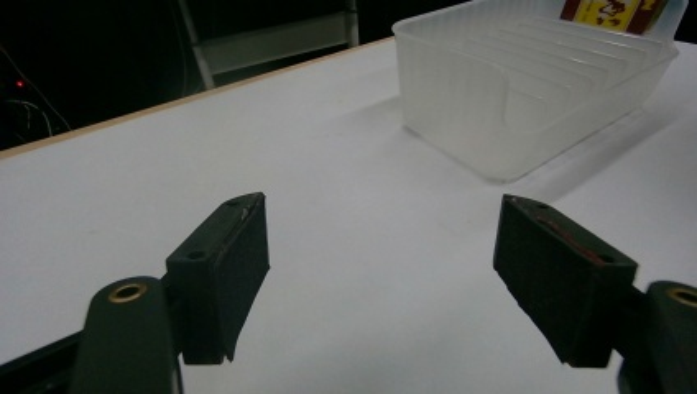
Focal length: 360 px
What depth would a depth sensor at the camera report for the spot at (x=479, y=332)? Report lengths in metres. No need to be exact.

approximately 0.19 metres

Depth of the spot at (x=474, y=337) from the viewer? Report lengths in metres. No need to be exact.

approximately 0.19 metres

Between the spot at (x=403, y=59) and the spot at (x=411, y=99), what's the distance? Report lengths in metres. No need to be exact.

approximately 0.03 metres

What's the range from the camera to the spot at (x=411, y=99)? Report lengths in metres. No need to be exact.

approximately 0.31 metres

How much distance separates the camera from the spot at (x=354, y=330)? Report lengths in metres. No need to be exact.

approximately 0.20 metres

